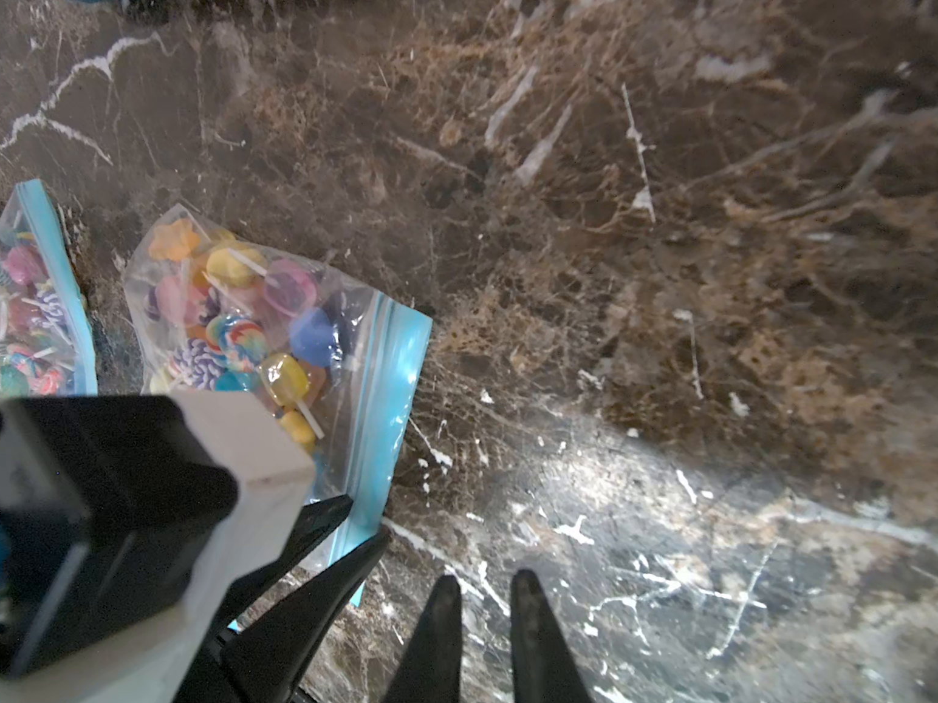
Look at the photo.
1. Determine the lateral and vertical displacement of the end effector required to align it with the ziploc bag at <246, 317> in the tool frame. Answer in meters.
Left: 0.106m and up: 0.024m
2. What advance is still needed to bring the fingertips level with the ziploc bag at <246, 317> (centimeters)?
10.6cm
